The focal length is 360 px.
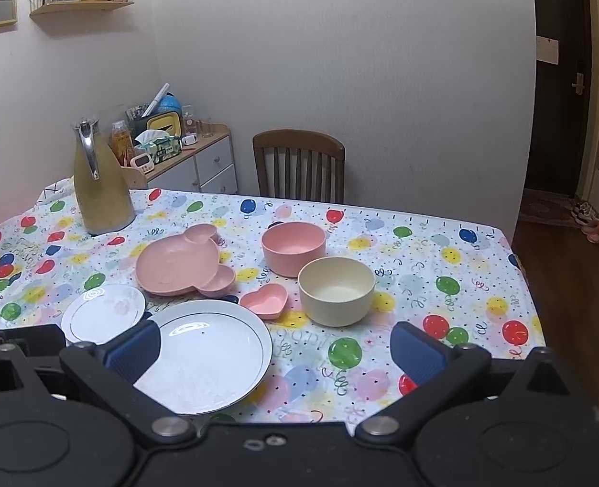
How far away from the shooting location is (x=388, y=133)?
4.361ft

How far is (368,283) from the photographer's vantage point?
517mm

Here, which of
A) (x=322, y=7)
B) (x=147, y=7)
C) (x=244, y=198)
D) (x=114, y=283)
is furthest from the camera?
(x=147, y=7)

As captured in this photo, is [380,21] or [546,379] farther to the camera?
[380,21]

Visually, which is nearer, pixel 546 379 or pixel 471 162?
pixel 546 379

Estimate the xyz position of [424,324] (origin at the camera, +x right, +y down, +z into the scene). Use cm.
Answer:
(18.0, 11.5, 47.9)

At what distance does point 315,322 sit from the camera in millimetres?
504

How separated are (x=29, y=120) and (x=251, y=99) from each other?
0.899 metres

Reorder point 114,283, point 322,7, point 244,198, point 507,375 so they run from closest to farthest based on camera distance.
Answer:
point 507,375
point 114,283
point 244,198
point 322,7

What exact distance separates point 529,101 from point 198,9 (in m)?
1.408

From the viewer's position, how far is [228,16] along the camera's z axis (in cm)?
124.4

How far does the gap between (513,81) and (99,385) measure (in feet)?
4.780

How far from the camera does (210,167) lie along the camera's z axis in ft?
4.556

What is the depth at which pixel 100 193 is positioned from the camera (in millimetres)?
735

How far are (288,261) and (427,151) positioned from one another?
0.989 meters

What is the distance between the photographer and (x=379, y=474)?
0.151ft

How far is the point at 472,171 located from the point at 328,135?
0.609 m

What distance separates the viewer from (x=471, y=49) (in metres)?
1.058

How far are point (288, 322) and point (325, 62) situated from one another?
43.83 inches

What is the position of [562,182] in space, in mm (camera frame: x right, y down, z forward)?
(2325, -523, 2471)

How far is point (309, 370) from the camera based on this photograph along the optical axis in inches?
16.76

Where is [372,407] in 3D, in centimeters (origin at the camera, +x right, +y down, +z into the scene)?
(8.5, 18.7, 37.2)

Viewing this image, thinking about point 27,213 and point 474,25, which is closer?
point 27,213
